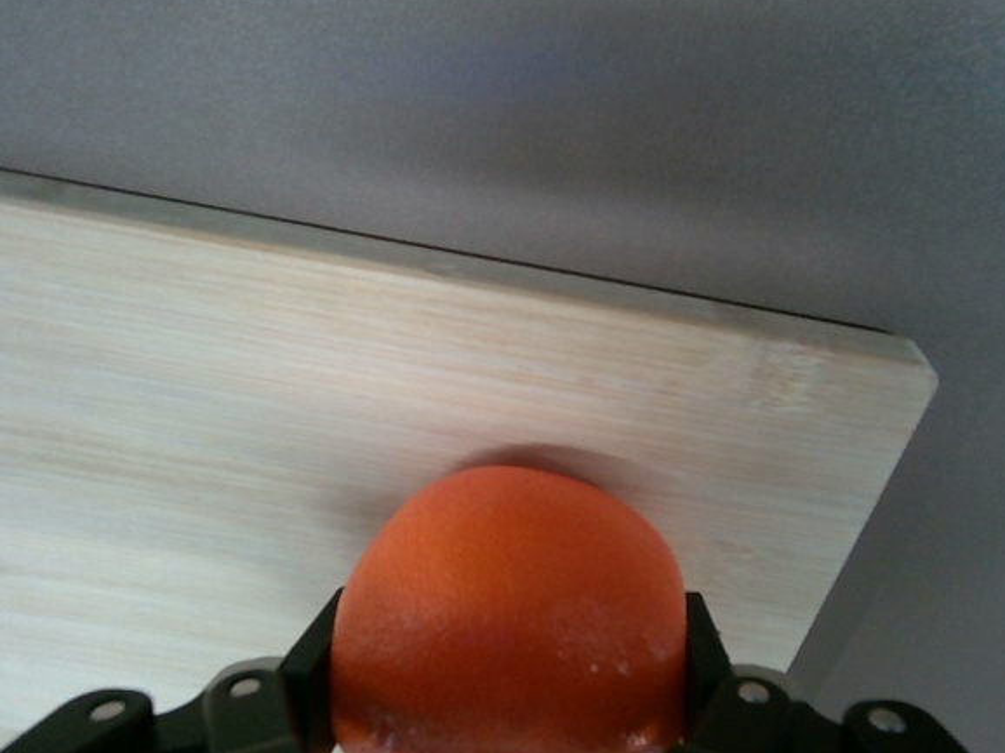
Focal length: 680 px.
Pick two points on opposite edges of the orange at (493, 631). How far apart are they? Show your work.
True size: about 6.5 cm
Edges: (334, 631), (684, 631)
Apparent size = 684 - 334 = 350 px
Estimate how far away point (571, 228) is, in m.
0.14
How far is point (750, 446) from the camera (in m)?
0.15
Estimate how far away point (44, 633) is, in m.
0.20
